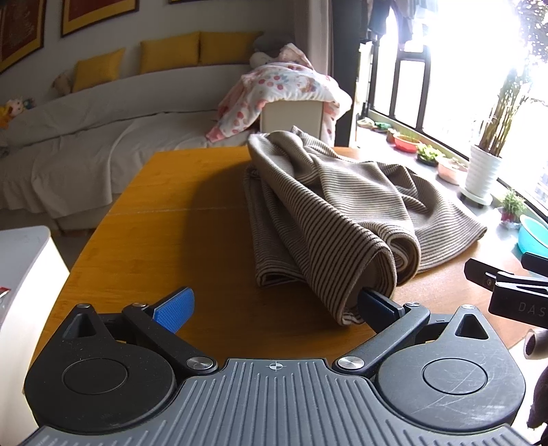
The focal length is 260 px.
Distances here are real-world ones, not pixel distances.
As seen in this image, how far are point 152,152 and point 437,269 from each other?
3.161 feet

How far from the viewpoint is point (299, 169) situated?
36.4cm

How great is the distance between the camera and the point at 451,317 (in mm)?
83

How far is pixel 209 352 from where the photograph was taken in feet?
0.549

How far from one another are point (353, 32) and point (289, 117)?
83.0 cm

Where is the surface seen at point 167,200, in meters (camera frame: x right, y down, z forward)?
(-0.153, -0.038, 0.345)

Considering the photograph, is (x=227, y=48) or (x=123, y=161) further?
(x=227, y=48)

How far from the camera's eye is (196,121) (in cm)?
108.1

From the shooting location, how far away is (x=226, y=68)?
1.289m

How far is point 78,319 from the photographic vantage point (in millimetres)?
73

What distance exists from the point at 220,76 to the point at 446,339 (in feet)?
5.222

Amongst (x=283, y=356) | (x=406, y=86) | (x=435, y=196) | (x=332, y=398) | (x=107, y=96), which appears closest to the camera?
(x=332, y=398)

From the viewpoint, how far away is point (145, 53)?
120.8cm

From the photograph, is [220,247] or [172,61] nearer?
[220,247]

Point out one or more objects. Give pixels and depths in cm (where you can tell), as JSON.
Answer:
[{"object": "white-covered sofa", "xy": [85, 137], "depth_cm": 102.9}, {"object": "brown-and-cream striped garment", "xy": [328, 202]}, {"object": "floral blanket", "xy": [284, 89], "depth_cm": 77.9}, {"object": "white cabinet", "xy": [24, 274]}, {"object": "orange wooden table", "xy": [164, 205], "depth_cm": 33.3}]

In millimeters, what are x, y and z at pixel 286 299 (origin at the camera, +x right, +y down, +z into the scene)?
(10, 62, 212)

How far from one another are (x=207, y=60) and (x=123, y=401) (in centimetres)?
169.3

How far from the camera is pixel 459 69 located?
1.704 m
